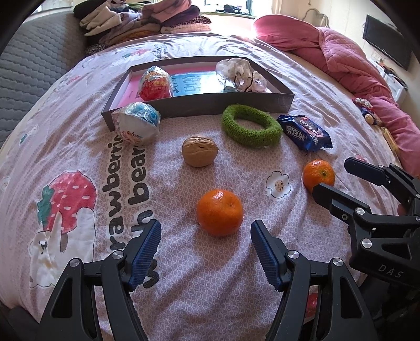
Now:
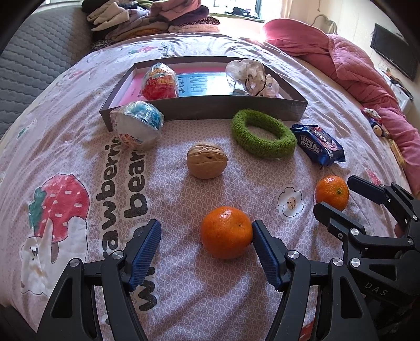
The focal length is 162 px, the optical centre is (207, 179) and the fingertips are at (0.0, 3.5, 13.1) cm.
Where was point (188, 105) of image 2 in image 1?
[182, 103]
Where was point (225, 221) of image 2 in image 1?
[218, 202]
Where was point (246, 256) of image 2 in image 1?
[239, 233]
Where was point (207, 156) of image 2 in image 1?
[199, 146]
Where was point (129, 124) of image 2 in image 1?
[130, 123]
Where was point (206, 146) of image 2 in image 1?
[198, 138]
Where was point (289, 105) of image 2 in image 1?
[276, 98]
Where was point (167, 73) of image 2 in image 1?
[161, 75]
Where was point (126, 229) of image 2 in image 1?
[130, 215]
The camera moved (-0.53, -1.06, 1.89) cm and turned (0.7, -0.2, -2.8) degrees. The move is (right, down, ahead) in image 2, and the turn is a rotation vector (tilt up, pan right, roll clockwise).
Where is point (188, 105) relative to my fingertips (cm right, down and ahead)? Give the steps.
In image 1: (182, 103)
Lens distortion: small
Without the rotation = (182, 103) rotated by (-0.7, 0.2, 2.8) degrees = (186, 104)
Parallax in x = 186 - 188 = -2 px, too small to triangulate
Estimated depth ≈ 18.1 cm
Right of the camera ≈ -2.3 cm
Down from the camera ≈ -9.1 cm
Offset = (right, down, depth) - fingertips = (-2.3, -9.1, 18.1) - (0.0, 3.5, 13.1) = (-2.3, -12.6, 5.0) cm
Between the fingers? no
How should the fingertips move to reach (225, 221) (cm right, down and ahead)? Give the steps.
In image 1: (218, 202)
Lens distortion: too large to triangulate
Estimated depth ≈ 10.5 cm
Right of the camera = (x - centre x) × depth / focal length = (225 - 207) × 10.5 / 162 = 1.2 cm
Down from the camera = (y - centre y) × depth / focal length = (221 - 179) × 10.5 / 162 = 2.7 cm
Offset = (right, down, depth) - fingertips = (1.2, 2.7, 10.5) - (0.0, 3.5, 13.1) = (1.2, -0.8, -2.6) cm
Between the fingers? maybe
